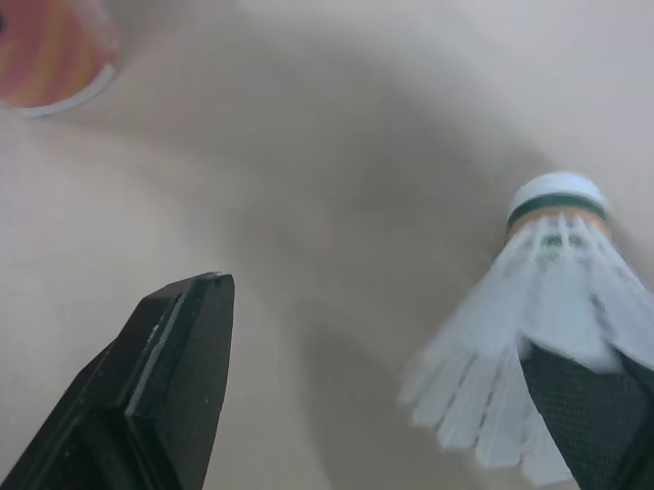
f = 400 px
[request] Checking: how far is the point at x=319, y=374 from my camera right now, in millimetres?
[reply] 120 mm.
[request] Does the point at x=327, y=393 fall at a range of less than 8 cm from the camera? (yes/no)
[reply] No.
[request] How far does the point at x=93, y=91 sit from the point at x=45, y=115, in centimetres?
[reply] 2.4 cm.
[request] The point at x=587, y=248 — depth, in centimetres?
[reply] 10.8 cm.
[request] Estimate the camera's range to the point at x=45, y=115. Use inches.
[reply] 6.9 in.
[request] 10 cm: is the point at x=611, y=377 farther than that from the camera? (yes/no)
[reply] No.
